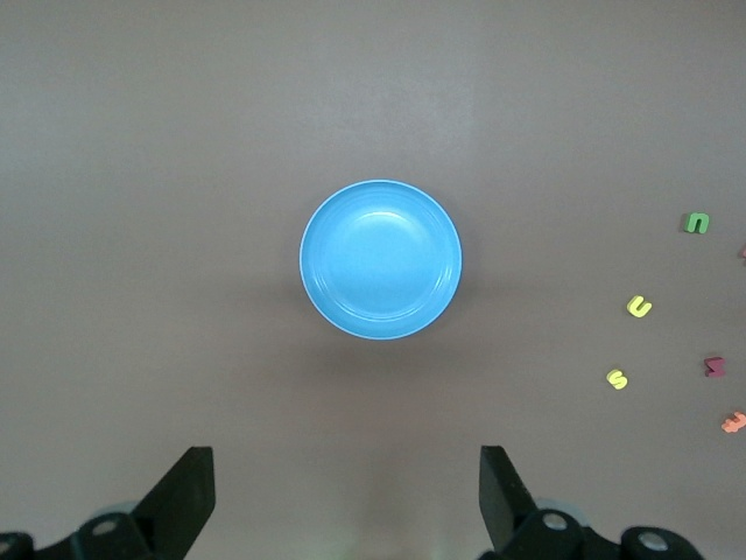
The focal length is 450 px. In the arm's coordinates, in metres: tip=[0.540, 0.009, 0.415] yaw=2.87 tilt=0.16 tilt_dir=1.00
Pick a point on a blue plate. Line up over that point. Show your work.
Blue plate: at (379, 245)
Going straight down, the gripper lands at: (383, 255)
Offset right in the image ≈ -0.006 m
Offset up in the image ≈ 0.013 m
Image right, in the arm's axes = (cos(yaw), sin(yaw)) = (cos(2.87), sin(2.87)) = (-0.963, 0.268)
Image up, in the arm's axes = (-sin(yaw), cos(yaw)) = (-0.268, -0.963)
Move = offset right · image right + offset up · image up = -0.006 · (-0.963, 0.268) + 0.013 · (-0.268, -0.963) = (0.002, -0.014) m
Goal = tip + move = (0.540, 0.009) + (0.002, -0.014) = (0.542, -0.005) m
Length of the move = √(0.002² + (-0.014)²) = 0.014 m
Lined up before moving (within 0.02 m)? 0.014 < 0.02, so yes
